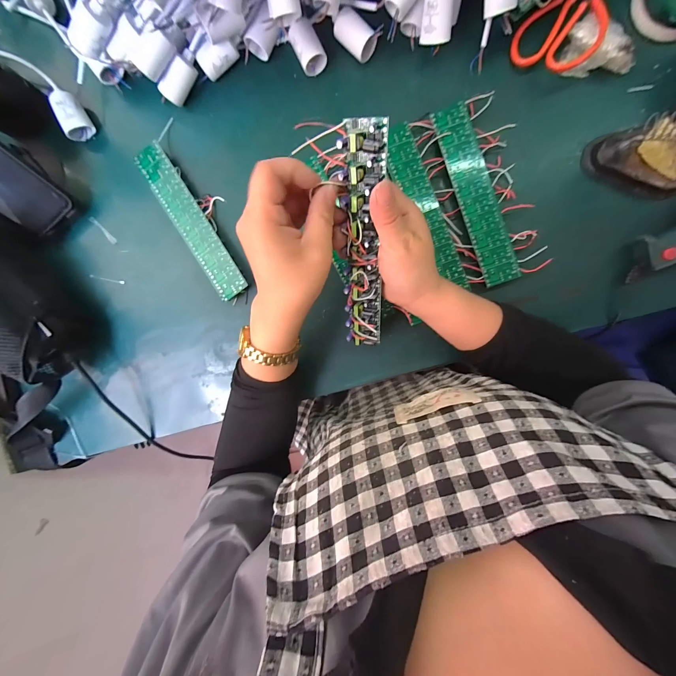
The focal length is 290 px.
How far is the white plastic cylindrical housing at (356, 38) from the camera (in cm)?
32.3
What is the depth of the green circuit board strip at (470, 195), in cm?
33.0
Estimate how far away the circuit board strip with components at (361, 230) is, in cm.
26.1
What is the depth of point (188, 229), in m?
0.339
